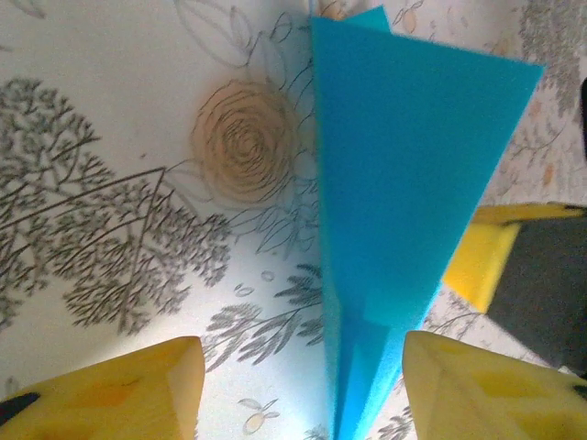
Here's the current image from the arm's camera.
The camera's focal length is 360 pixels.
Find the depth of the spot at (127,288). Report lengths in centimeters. 9.9cm
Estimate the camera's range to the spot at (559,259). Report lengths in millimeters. 121mm
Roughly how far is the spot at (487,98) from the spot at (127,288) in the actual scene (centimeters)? 11.4cm
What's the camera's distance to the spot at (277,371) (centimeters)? 13.9cm
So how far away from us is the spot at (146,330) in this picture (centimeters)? 10.4cm
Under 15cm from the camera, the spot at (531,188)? No
